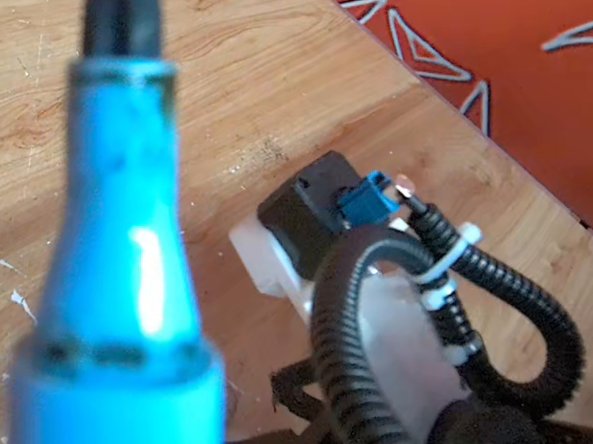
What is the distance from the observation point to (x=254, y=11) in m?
0.59

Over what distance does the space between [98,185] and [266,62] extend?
50.9 centimetres

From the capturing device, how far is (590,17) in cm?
66.3

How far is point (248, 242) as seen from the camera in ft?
0.79

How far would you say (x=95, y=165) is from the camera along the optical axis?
0.202 feet

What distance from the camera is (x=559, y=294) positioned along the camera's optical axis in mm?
572

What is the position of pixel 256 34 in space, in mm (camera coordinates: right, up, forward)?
(-36, 162, 570)

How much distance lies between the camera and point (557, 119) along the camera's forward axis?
71.6cm

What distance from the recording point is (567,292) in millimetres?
580

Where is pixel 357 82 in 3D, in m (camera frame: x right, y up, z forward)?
(0.052, 0.123, 0.609)

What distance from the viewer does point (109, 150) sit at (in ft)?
0.20

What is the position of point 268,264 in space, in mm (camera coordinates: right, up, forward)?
(-12, -14, 234)

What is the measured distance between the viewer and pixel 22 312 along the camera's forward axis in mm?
311
